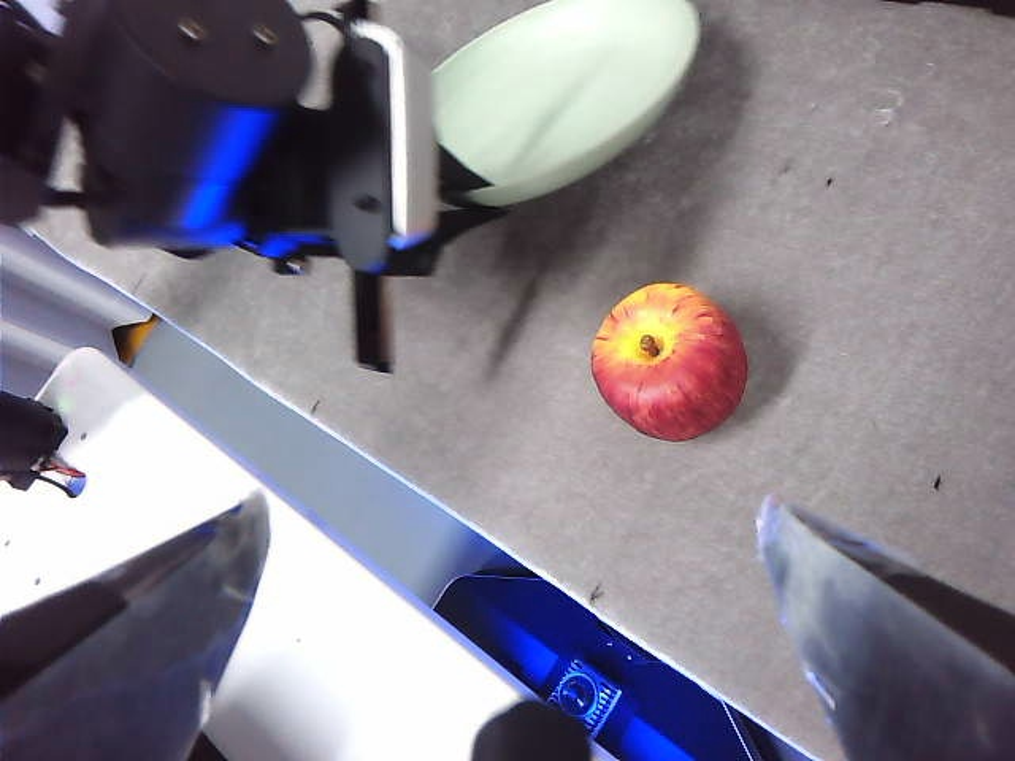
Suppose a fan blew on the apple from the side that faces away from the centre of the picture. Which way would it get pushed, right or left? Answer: left
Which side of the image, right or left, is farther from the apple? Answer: left
